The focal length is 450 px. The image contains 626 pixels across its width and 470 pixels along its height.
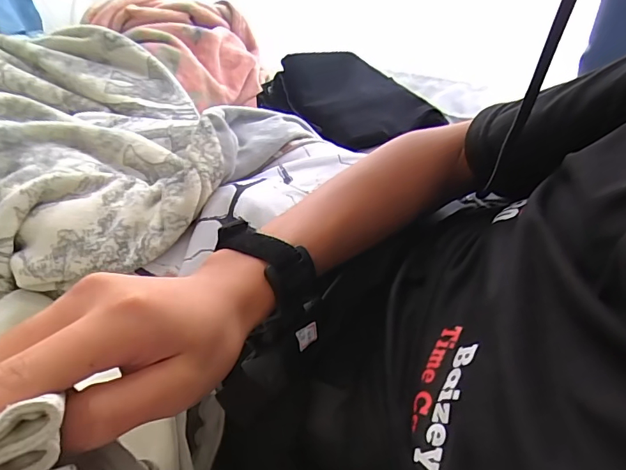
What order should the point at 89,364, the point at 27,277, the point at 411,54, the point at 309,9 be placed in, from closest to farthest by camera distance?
the point at 89,364, the point at 27,277, the point at 309,9, the point at 411,54

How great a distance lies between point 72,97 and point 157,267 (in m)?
0.48

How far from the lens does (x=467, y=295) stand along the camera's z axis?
0.931 ft

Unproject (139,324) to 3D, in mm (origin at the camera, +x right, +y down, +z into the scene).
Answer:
(-69, 36, 181)

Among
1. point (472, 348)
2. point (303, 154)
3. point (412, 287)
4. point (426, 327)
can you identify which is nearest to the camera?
point (472, 348)

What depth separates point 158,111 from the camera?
73.5 centimetres

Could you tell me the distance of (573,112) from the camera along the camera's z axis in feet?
0.97

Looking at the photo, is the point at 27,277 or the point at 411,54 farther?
the point at 411,54

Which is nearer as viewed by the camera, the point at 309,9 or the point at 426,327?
the point at 426,327

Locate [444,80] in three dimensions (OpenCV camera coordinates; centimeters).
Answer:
(27.5, -32.3, 94.7)

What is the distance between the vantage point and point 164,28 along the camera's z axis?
88.6 cm

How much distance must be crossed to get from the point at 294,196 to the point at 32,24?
6.112 ft

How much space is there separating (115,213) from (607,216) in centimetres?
40.0

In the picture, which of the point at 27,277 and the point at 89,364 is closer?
the point at 89,364

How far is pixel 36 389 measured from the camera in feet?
0.49

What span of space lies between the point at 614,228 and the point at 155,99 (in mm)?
708

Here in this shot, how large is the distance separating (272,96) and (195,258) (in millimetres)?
497

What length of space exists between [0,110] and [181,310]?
0.68 meters

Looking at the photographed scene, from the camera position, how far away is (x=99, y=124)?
64.4 centimetres

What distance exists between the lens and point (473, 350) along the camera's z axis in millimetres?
249

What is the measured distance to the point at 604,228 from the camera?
0.22 meters

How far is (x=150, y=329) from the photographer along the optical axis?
0.18m

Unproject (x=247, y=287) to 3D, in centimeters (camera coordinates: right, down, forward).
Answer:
(-3.6, 2.9, 25.2)
